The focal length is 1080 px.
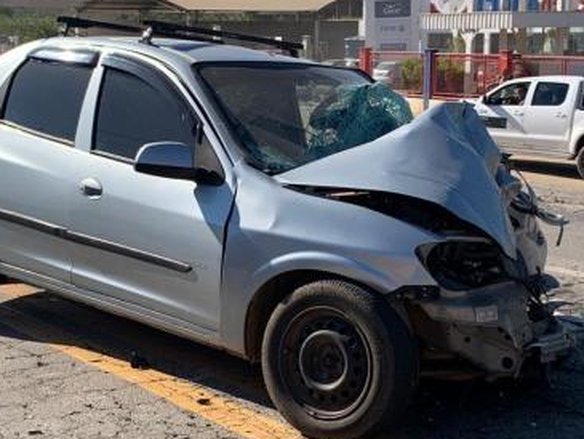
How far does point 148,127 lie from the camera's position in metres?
5.53

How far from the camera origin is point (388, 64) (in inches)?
1202

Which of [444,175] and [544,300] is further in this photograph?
[544,300]

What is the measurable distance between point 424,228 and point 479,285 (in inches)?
14.4

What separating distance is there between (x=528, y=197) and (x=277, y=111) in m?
1.43

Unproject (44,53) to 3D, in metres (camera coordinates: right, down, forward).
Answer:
(-1.43, -0.96, 6.27)

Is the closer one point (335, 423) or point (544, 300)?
point (335, 423)

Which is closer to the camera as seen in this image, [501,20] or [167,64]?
[167,64]

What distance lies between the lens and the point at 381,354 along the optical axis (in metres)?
4.50

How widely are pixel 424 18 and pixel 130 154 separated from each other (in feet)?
98.7

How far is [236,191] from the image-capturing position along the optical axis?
16.4ft

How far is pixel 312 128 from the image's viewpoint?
18.2ft

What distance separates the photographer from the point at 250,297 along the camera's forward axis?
4.91 metres

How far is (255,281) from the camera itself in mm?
4871

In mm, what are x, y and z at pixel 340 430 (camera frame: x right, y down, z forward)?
(209, 915, 4676)

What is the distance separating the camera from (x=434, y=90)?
87.1 ft

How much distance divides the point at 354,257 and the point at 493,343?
709 millimetres

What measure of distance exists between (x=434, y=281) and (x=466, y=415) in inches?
38.5

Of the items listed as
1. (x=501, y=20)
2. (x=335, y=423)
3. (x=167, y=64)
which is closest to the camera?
(x=335, y=423)

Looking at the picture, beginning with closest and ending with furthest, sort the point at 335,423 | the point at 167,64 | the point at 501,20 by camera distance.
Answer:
the point at 335,423
the point at 167,64
the point at 501,20

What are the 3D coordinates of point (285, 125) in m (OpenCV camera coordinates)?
(-0.03, -0.48, 5.50)

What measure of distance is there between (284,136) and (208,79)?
1.63 feet

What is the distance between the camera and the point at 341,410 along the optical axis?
470cm
